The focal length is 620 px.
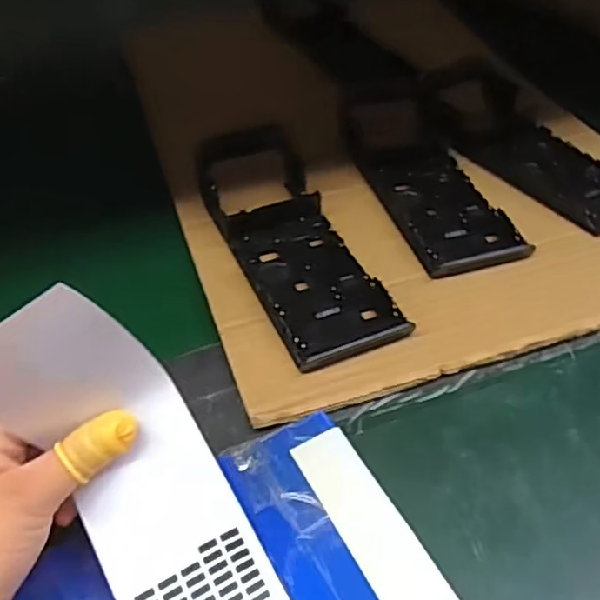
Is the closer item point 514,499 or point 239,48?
point 514,499

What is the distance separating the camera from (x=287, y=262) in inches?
16.98

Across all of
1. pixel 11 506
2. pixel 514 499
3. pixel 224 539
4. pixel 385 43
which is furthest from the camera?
pixel 385 43

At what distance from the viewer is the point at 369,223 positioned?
46.3cm

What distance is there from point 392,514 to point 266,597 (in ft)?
0.245

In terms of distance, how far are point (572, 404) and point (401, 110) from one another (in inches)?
12.14

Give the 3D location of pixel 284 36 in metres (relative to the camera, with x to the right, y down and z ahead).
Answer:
(-0.017, -0.302, 0.705)

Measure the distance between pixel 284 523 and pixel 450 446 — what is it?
10.3 cm

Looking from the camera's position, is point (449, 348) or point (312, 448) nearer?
point (312, 448)

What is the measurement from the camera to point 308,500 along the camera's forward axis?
312 mm

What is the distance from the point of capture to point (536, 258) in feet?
1.416

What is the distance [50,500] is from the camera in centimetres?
25.3

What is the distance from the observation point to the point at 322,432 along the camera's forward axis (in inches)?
13.38

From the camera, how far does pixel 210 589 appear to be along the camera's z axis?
0.903ft

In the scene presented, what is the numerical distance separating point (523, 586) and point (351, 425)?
11.6 cm

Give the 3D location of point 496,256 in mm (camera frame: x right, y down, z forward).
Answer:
(137, -30, 429)

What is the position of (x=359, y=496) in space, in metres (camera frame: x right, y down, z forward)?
(0.031, 0.100, 0.315)

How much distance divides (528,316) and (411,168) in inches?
6.91

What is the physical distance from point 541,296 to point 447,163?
0.156 m

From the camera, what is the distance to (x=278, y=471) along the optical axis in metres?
0.324

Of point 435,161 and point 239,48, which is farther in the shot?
point 239,48

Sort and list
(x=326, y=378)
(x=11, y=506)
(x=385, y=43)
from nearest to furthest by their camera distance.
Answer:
(x=11, y=506)
(x=326, y=378)
(x=385, y=43)

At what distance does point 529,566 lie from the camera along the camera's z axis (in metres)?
0.301
